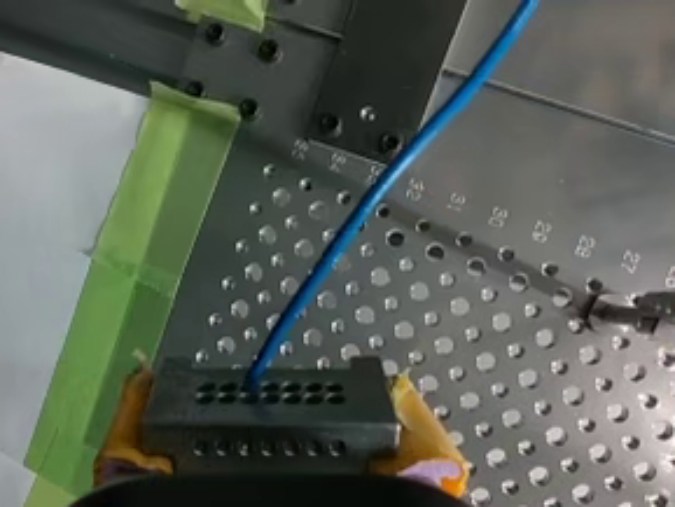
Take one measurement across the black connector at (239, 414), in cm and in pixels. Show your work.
Real size ≈ 4.1 cm
Edges: (145, 414), (395, 414)
Size in pixels = 395 − 145 = 250 px
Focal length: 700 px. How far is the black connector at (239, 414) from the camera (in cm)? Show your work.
Depth = focal length × real size / size in pixels = 700 × 4.1 / 250 = 11.5 cm
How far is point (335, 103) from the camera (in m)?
0.341
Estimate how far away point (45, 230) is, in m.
0.381
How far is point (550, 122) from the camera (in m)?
0.323
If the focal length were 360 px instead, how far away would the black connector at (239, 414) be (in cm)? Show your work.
Depth = focal length × real size / size in pixels = 360 × 4.1 / 250 = 5.9 cm
